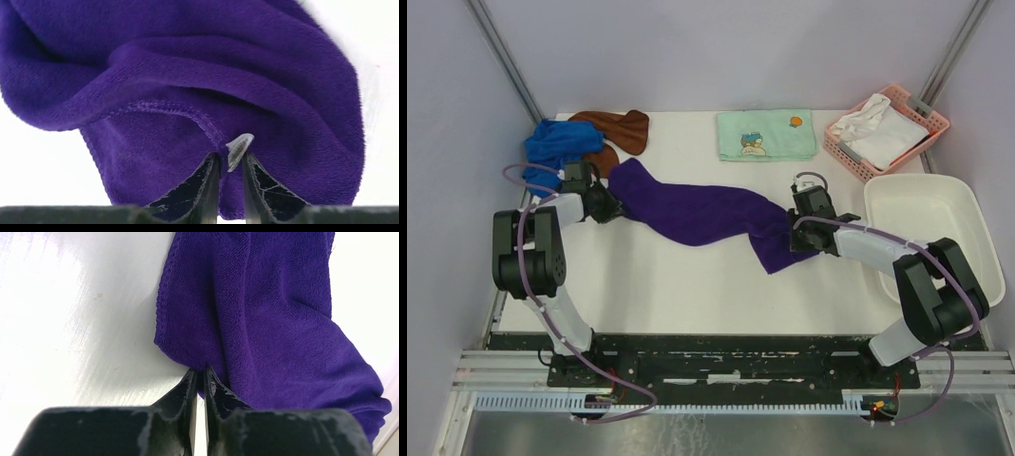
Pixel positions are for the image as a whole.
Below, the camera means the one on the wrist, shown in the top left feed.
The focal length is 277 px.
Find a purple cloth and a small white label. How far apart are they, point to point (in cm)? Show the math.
Purple cloth: at (187, 54), depth ≈ 13.0 cm
Small white label: at (239, 147), depth ≈ 14.0 cm
Gap across the image ≈ 5.1 cm
Depth gap = 14.0 − 13.0 = 1.0 cm
Total distance = √(gap across the image² + depth gap²) = √(5.1² + 1.0²) = 5.2 cm
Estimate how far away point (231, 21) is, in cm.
12.9
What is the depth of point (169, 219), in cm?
6.6
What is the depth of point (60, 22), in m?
0.131
